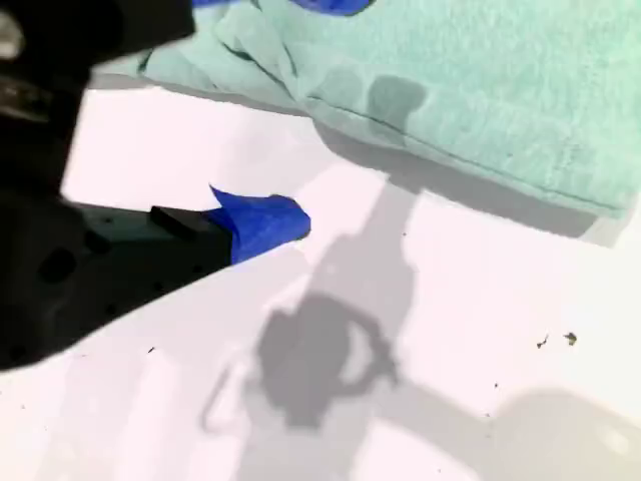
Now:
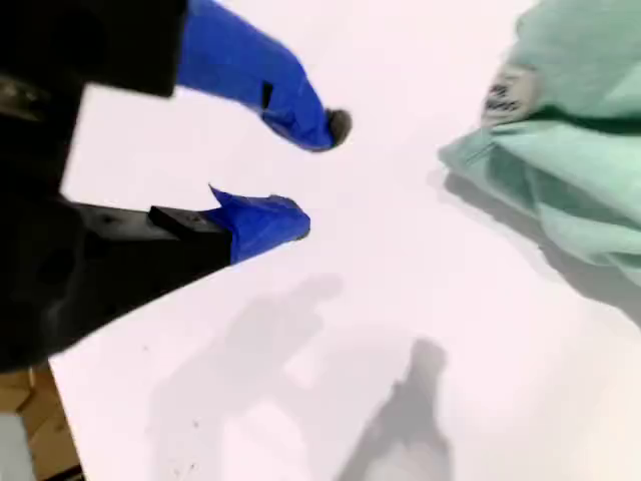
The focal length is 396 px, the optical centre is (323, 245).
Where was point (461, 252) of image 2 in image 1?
[189, 138]
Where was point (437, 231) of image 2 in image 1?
[174, 128]
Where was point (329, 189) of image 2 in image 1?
[110, 121]
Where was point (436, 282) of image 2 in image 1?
[178, 168]
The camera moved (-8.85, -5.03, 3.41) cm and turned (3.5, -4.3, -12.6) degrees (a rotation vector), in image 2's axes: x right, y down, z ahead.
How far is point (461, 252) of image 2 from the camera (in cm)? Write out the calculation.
In image 1: (189, 138)
Lens distortion: small
With the camera's turn undone = (189, 138) rotated by (-3.5, 4.3, 12.6) degrees = (246, 143)
Parallax in x = 246 − 461 = -215 px
Pixels from centre = 246 − 323 = -77 px
Depth = (focal length × move right − pixels from centre × move ahead) ÷ parallax = (396 × (-8.85) − (-77) × 3.41) ÷ (-215) = (-3504.6 − (-262.57)) ÷ (-215) = -3242.03 ÷ (-215) = 15.1 cm
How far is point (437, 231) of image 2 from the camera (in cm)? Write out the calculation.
In image 1: (174, 128)
Lens distortion: small
With the camera's turn undone = (174, 128) rotated by (-3.5, 4.3, 12.6) degrees = (234, 131)
Parallax in x = 234 − 437 = -203 px
Pixels from centre = 234 − 323 = -89 px
Depth = (focal length × move right − pixels from centre × move ahead) ÷ parallax = (396 × (-8.85) − (-89) × 3.41) ÷ (-203) = (-3504.6 − (-303.49)) ÷ (-203) = -3201.11 ÷ (-203) = 15.8 cm
